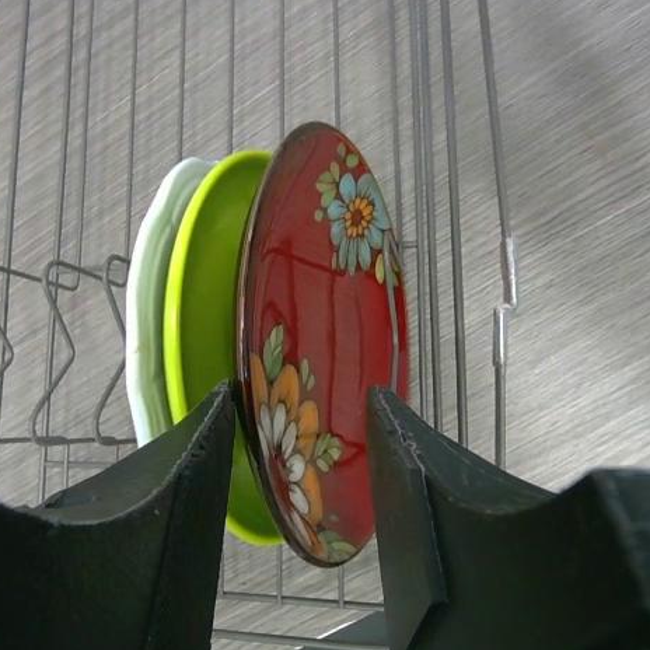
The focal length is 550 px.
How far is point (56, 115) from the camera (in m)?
0.352
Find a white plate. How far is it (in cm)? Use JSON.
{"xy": [146, 278], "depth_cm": 15.9}
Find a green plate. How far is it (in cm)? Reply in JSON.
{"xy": [202, 292], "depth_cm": 16.3}
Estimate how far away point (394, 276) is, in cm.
26.0
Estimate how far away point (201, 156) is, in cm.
32.5
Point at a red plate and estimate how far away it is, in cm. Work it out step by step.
Pixel: (321, 320)
Opposite edges: (322, 123), (322, 565)
Apparent size = 565 - 123 = 442 px
Real size ≈ 15.5 cm
Distance = focal length * real size / apparent size = 550 * 15.5 / 442 = 19.3 cm
